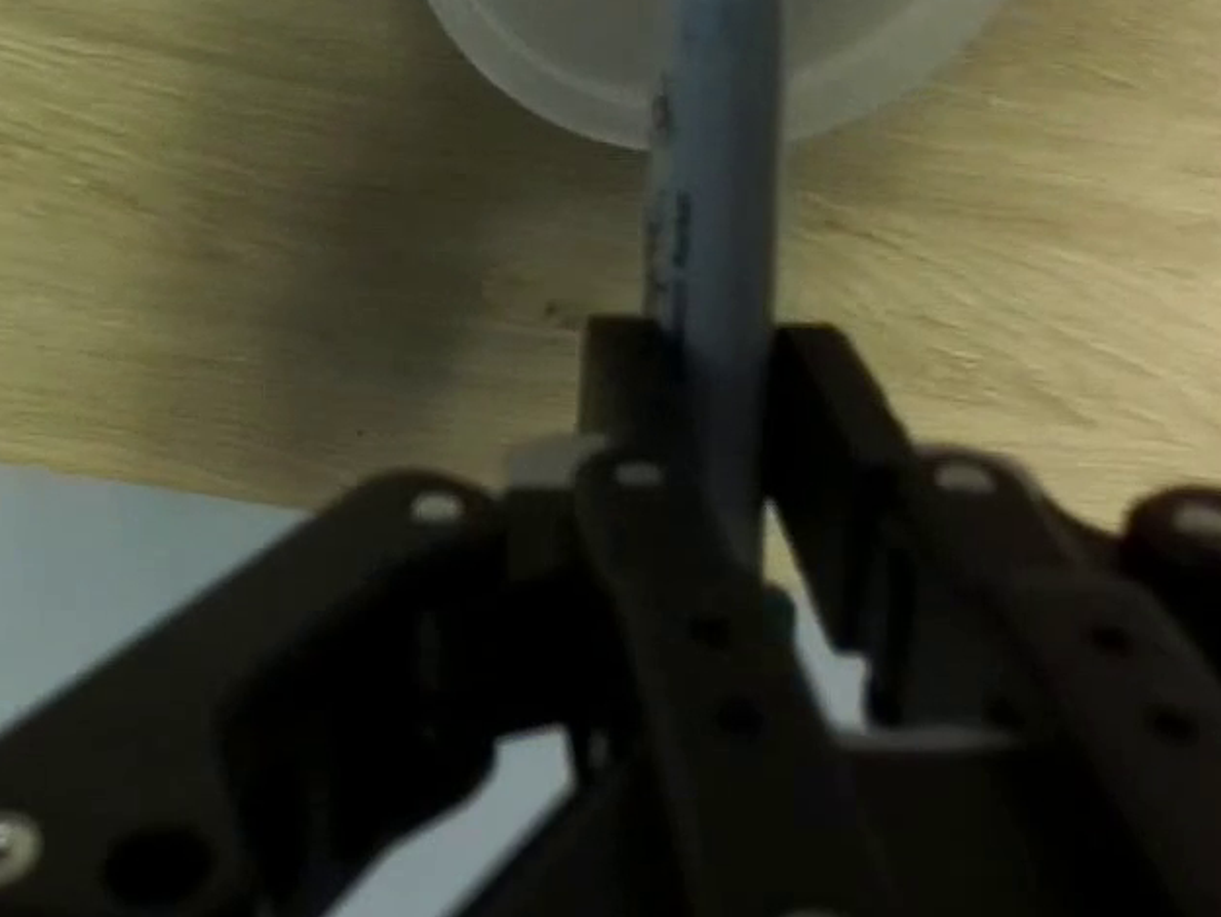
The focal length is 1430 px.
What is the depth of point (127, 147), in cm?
36.7
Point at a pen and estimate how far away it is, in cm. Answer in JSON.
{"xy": [722, 71], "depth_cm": 15.8}
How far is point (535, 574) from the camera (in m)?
0.122
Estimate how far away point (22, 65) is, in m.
0.354
